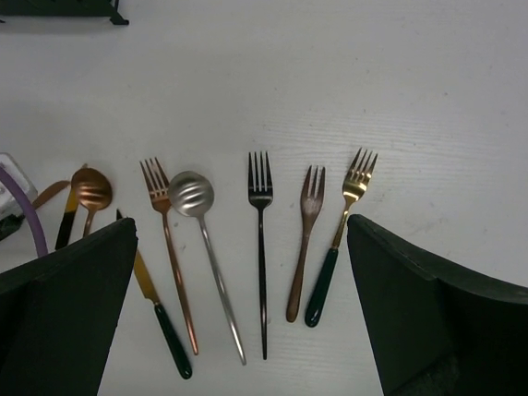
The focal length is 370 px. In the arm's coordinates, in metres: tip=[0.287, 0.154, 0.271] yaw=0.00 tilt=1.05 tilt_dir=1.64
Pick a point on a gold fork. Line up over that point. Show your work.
Gold fork: at (359, 174)
Spot straight below the gripper: (278, 233)
Gap right in the picture ~ 0.088 m
Gap up in the picture ~ 0.061 m
Picture right, in the arm's axes = (cos(yaw), sin(yaw)) = (cos(0.00), sin(0.00)) = (1.000, 0.000)
Picture up, in the arm's axes = (-sin(yaw), cos(yaw)) = (0.000, 1.000)
Move = gap right * picture right + gap up * picture up = 0.088 * (1.000, 0.000) + 0.061 * (0.000, 1.000) = (0.088, 0.061) m
New position = tip + move = (0.287, 0.154) + (0.088, 0.061) = (0.375, 0.215) m
Distance to move = sqrt(0.088**2 + 0.061**2) = 0.107 m
Lined up to begin with (within 0.02 m)? 0.107 >= 0.02, so no
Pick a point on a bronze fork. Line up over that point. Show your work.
Bronze fork: at (312, 197)
Spot straight below the gripper: (278, 233)
Gap right in the picture ~ 0.038 m
Gap up in the picture ~ 0.038 m
Picture right, in the arm's axes = (cos(yaw), sin(yaw)) = (cos(0.00), sin(0.00)) = (1.000, 0.000)
Picture up, in the arm's axes = (-sin(yaw), cos(yaw)) = (0.000, 1.000)
Move = gap right * picture right + gap up * picture up = 0.038 * (1.000, 0.000) + 0.038 * (0.000, 1.000) = (0.038, 0.038) m
New position = tip + move = (0.287, 0.154) + (0.038, 0.038) = (0.325, 0.192) m
Distance to move = sqrt(0.038**2 + 0.038**2) = 0.054 m
Lined up to begin with (within 0.02 m)? 0.054 >= 0.02, so no
